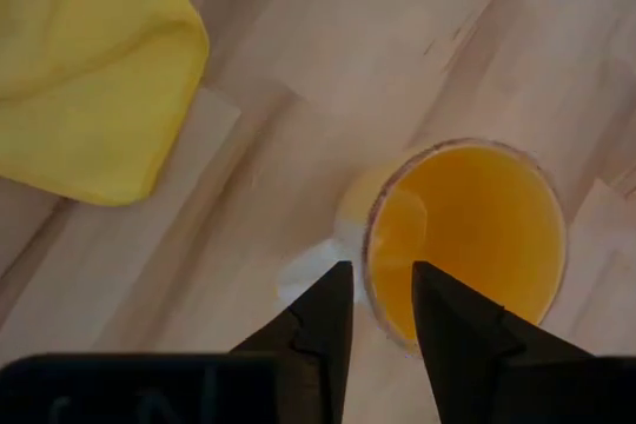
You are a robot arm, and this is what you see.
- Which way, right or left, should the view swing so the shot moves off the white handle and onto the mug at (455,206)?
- right
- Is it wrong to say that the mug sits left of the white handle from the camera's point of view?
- yes
